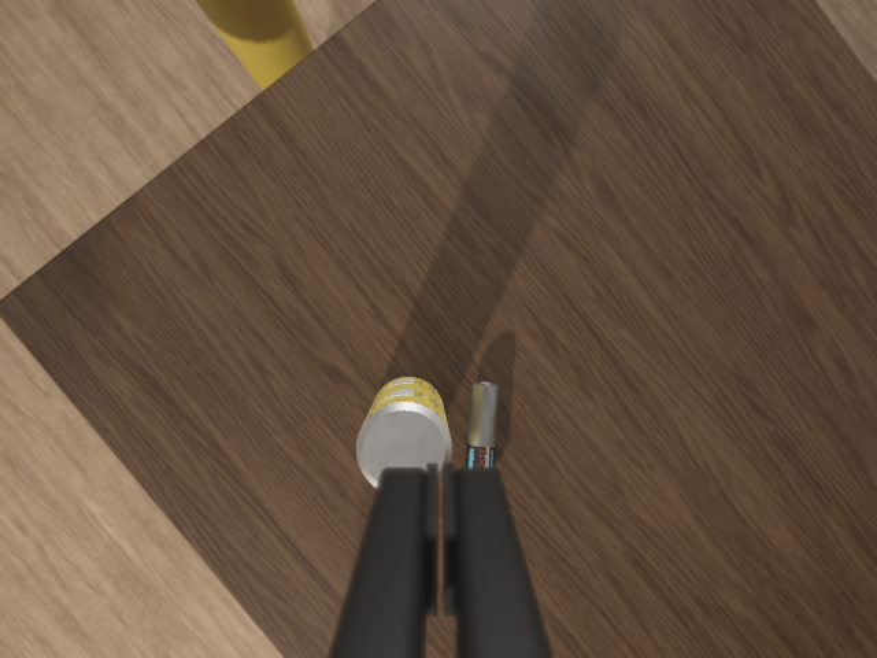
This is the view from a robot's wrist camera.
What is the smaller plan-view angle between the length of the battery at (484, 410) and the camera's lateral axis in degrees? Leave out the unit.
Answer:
86
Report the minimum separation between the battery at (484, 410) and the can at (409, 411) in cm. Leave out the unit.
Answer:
1.8
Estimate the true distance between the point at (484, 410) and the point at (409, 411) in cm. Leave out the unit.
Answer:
12.6
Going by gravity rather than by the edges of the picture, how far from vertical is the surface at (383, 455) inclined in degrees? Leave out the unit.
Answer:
90
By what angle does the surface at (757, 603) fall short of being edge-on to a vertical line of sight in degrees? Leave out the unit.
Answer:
90
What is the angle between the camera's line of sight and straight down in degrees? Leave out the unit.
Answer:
3
